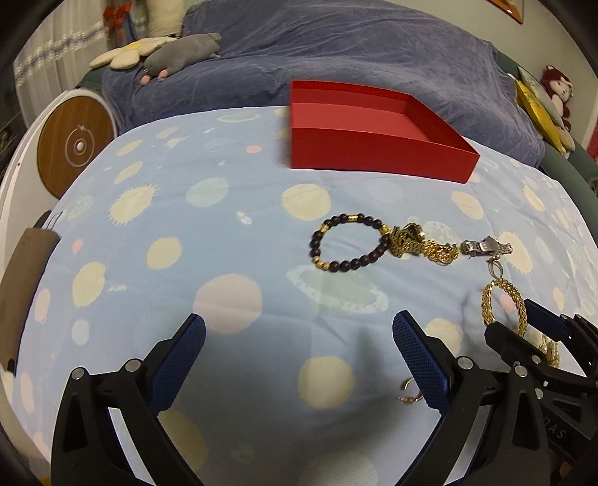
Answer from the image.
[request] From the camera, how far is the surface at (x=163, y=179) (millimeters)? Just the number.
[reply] 233
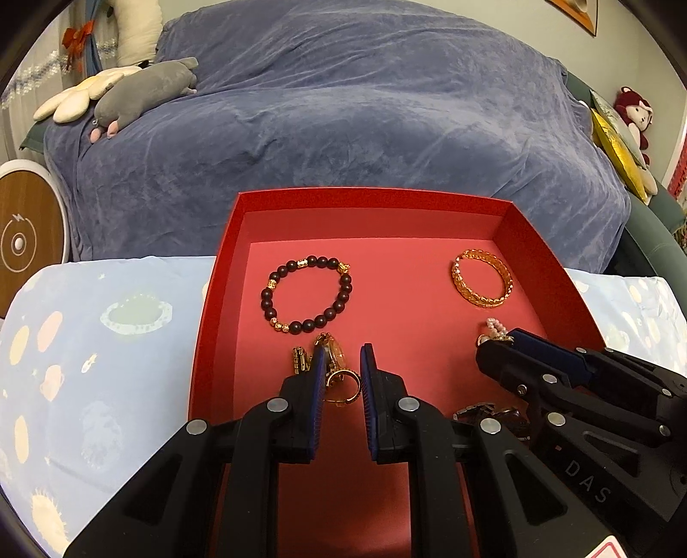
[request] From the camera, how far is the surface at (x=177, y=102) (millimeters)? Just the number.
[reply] 574
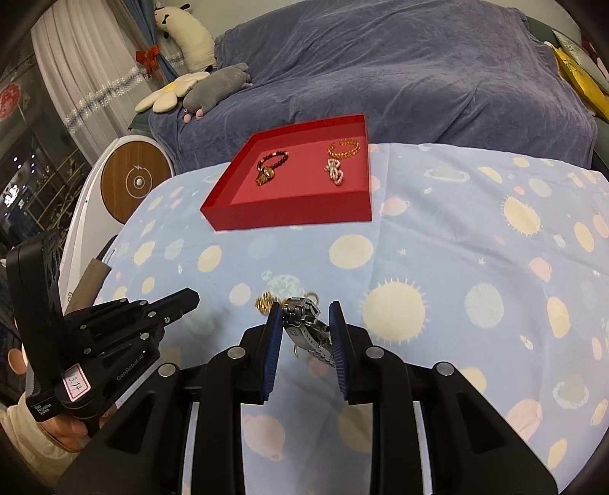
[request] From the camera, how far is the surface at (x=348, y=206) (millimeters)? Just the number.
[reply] 265
